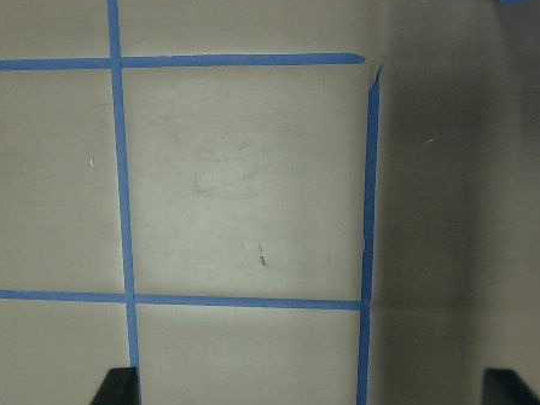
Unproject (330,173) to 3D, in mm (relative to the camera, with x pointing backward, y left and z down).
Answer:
(-523, -56, -27)

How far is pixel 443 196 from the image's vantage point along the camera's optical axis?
1.700 ft

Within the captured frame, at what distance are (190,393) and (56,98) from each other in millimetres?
329

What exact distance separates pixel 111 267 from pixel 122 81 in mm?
186

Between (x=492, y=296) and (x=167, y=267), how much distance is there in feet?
1.033

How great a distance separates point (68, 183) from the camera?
54.9cm

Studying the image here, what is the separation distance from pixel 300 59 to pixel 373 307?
0.246m

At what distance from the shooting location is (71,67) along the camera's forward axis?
523 mm

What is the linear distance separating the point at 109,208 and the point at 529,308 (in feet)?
1.362

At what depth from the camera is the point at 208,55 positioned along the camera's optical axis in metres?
0.510

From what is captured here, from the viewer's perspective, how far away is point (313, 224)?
535mm

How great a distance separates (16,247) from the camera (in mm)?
568

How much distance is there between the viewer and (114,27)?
51.2 centimetres

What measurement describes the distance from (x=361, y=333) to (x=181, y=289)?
7.26 inches

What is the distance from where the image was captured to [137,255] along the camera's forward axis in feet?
1.833

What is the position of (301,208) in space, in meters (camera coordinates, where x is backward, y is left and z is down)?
(-0.533, -0.030, 0.006)

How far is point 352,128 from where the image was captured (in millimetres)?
513

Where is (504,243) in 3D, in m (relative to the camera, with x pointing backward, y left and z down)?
(-0.523, -0.216, 0.038)
